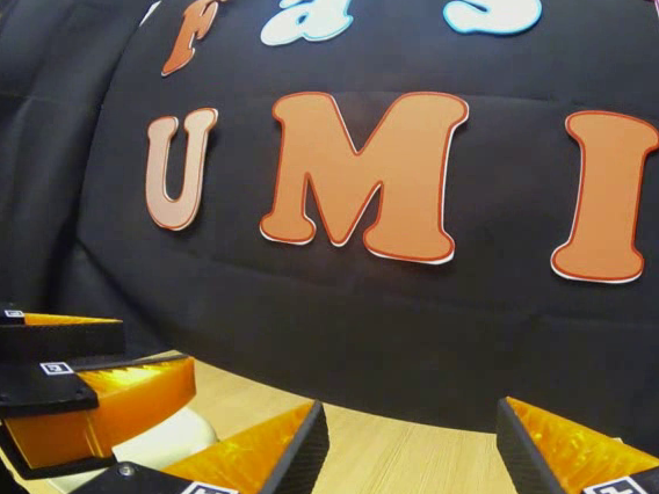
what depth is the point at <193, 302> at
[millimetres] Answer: 838
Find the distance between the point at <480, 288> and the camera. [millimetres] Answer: 541
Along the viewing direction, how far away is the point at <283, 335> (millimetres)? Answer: 738
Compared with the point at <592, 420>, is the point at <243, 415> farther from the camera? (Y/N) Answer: Y
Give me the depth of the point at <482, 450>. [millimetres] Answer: 546
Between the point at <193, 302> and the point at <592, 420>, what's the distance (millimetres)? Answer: 892
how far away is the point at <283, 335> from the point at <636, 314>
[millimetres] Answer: 651
